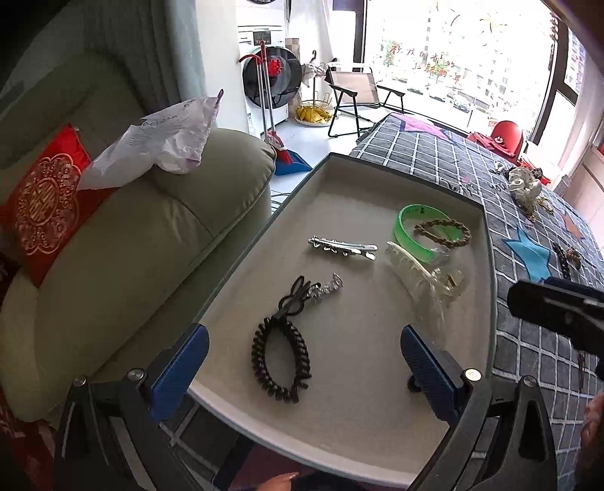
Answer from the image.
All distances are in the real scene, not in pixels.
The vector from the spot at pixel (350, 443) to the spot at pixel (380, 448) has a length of 0.9 inches.
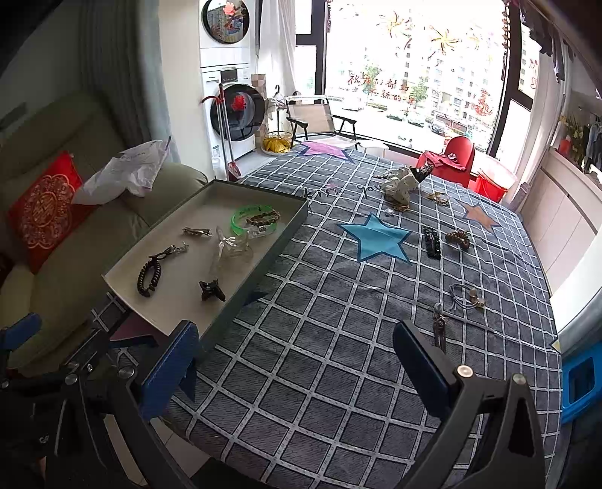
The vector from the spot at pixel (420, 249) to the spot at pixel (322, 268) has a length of 7.0 inches.
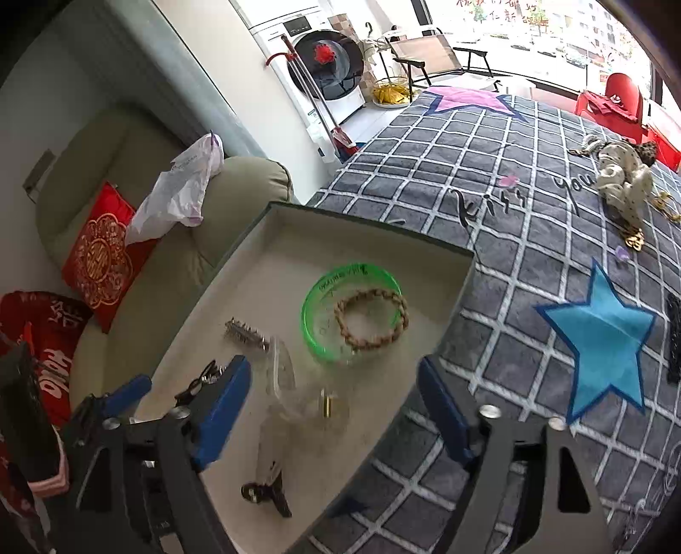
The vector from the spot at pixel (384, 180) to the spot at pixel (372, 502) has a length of 11.4 inches.
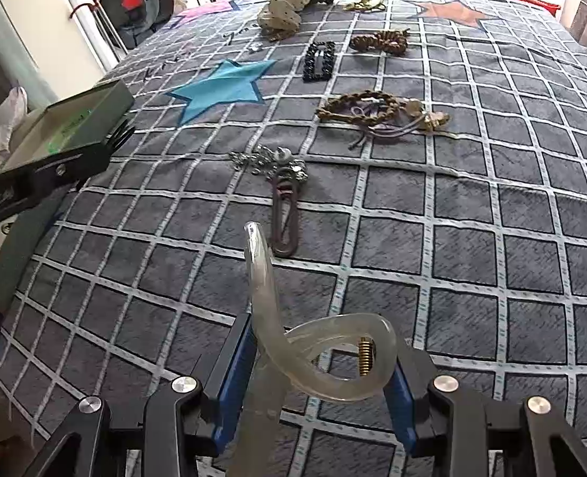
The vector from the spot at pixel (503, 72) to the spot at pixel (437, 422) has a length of 12.8 inches.
